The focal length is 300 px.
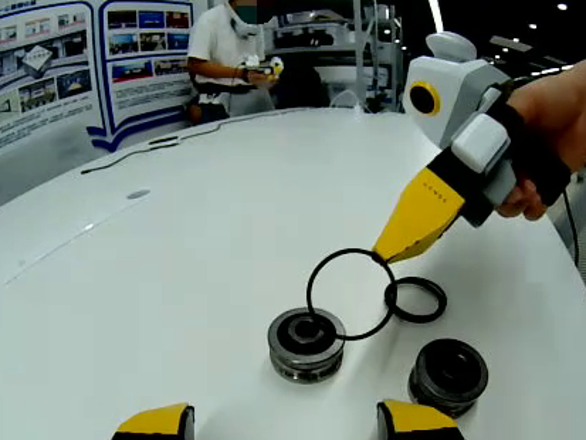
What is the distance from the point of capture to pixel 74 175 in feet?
2.263

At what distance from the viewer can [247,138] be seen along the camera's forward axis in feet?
2.643

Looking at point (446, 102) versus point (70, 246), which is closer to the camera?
point (446, 102)

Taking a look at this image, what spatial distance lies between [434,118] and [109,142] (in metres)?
2.378

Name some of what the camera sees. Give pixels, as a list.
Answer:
- thin rubber ring (310, 284)

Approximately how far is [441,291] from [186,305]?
186 mm

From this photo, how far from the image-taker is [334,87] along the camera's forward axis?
2.470m

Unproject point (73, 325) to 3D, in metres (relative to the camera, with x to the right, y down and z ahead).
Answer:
(-0.170, 0.074, 0.175)

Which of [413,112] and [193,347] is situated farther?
[413,112]

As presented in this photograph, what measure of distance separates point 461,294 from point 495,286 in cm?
4.1

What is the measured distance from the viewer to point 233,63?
1405 millimetres

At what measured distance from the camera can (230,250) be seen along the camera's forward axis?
0.265 meters

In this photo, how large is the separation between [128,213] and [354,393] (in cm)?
36.3

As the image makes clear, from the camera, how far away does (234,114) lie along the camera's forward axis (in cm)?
153.2

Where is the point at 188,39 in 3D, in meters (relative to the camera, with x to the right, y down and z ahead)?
(-0.931, -1.727, 2.311)

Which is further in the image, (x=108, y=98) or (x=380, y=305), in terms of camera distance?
(x=108, y=98)

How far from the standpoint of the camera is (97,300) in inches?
7.99

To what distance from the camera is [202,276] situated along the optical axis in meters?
0.231
